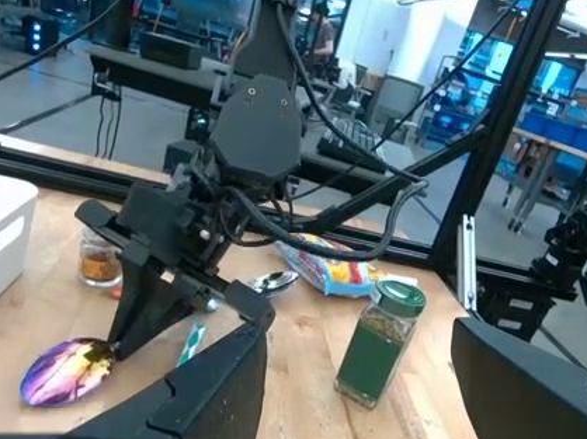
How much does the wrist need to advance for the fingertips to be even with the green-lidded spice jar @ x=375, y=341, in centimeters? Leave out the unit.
23.2
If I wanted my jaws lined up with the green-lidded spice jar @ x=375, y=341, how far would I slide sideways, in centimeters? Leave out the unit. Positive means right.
+4.0
